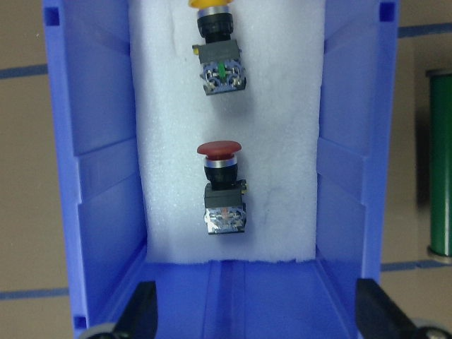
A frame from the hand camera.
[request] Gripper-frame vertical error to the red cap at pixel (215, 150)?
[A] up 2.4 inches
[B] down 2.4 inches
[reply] A
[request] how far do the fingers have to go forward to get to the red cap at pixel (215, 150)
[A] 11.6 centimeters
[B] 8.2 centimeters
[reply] A
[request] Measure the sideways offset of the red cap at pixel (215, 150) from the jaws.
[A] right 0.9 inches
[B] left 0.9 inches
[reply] B
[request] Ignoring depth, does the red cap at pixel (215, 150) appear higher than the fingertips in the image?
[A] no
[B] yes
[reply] B
